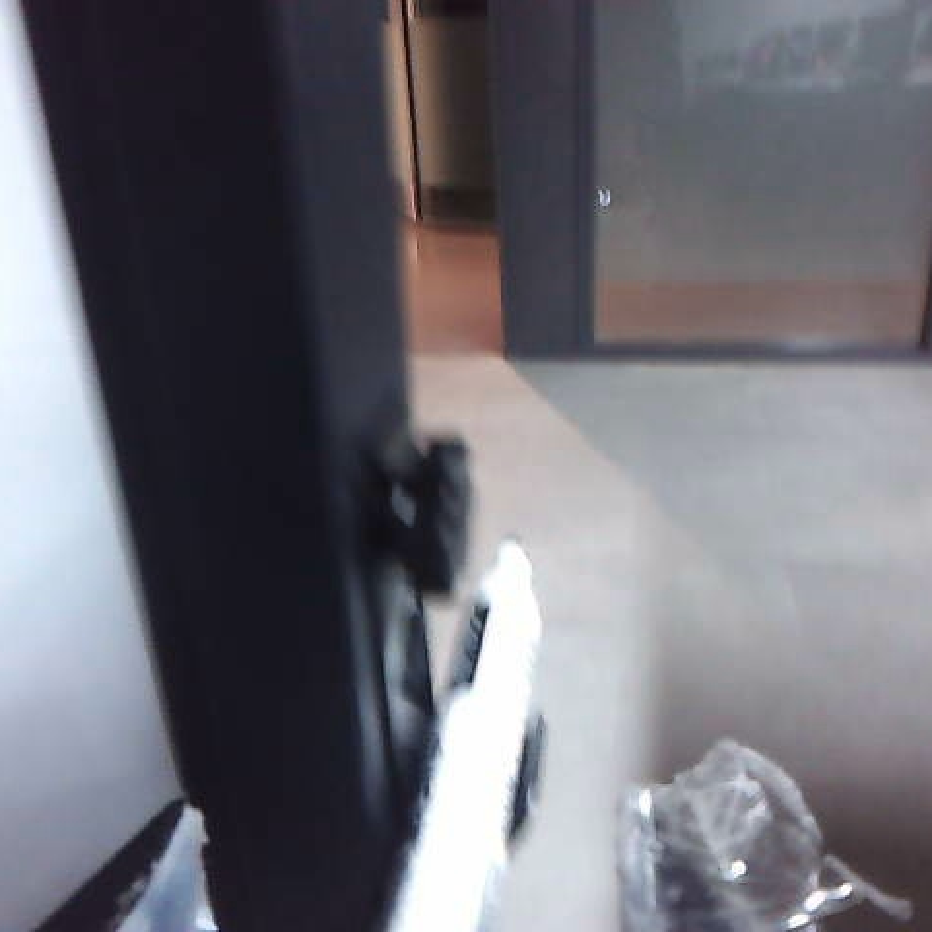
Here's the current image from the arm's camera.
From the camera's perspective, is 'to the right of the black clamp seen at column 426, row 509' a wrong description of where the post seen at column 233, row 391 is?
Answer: yes
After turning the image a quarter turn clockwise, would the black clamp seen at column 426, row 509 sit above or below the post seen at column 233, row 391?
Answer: below
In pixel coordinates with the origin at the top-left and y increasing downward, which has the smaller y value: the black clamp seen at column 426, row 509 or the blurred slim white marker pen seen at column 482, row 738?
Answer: the black clamp
